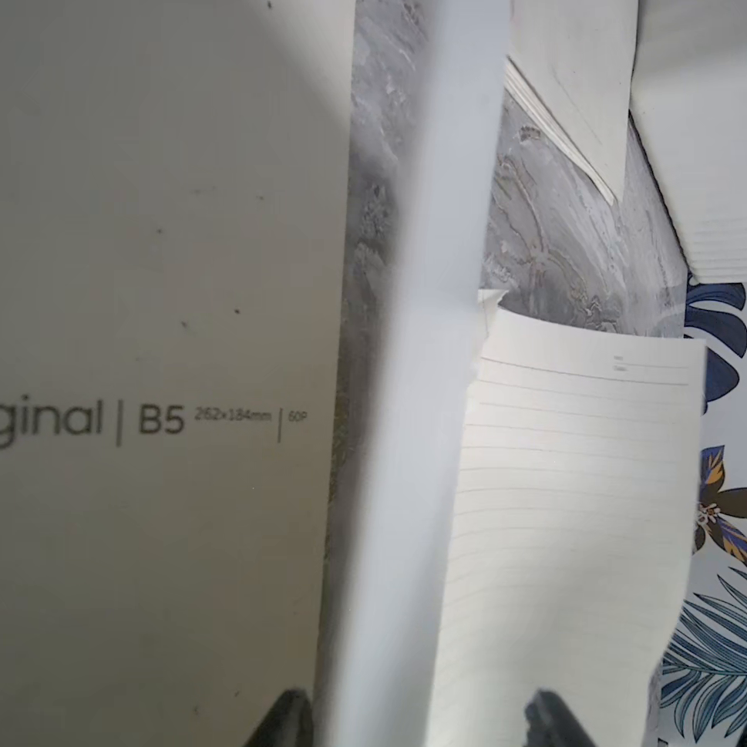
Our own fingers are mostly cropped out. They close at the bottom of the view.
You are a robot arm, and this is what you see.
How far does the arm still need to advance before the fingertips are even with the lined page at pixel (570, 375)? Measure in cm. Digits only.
14.2
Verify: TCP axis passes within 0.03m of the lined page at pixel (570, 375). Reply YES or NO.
NO
